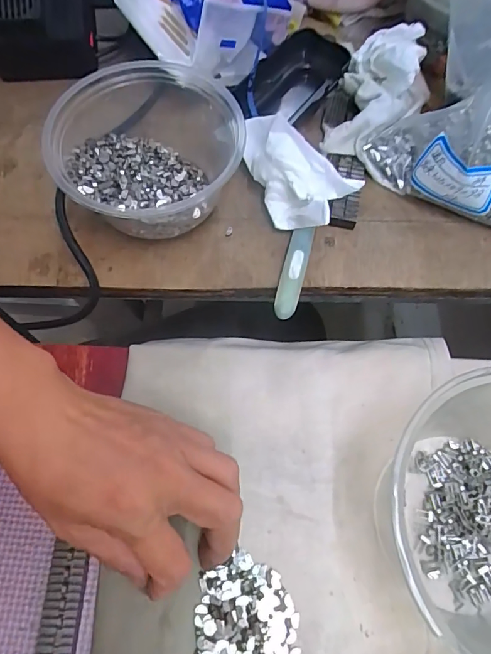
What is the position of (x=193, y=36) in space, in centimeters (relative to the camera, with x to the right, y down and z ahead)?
(-3.3, -18.4, 27.5)

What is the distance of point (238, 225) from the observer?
0.969ft

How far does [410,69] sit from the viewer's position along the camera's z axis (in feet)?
0.93

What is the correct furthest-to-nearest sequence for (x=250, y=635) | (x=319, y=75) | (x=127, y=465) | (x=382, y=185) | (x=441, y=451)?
(x=319, y=75) → (x=382, y=185) → (x=441, y=451) → (x=250, y=635) → (x=127, y=465)

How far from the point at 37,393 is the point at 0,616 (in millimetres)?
126

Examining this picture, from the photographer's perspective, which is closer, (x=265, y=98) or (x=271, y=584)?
(x=271, y=584)

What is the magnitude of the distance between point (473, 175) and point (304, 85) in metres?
0.17

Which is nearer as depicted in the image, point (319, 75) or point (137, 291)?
point (137, 291)

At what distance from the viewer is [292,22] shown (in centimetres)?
33.2

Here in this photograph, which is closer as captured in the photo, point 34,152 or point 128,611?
point 128,611

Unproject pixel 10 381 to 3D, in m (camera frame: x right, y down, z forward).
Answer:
(-0.117, 0.027, 0.215)

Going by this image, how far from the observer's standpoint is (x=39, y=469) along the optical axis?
195mm

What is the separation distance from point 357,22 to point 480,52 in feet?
0.42

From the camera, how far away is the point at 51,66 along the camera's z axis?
1.050 ft

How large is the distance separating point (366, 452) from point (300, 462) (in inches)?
1.74

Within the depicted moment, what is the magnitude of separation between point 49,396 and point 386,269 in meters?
0.21

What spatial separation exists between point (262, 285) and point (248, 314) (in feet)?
0.60

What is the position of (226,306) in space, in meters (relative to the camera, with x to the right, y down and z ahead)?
(-0.019, -0.021, 0.455)

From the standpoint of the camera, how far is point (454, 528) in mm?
257

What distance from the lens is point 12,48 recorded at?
29.8 centimetres

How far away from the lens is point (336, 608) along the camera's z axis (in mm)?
235

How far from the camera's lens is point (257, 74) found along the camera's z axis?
0.32m

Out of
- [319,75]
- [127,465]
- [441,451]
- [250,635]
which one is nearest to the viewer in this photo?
[127,465]
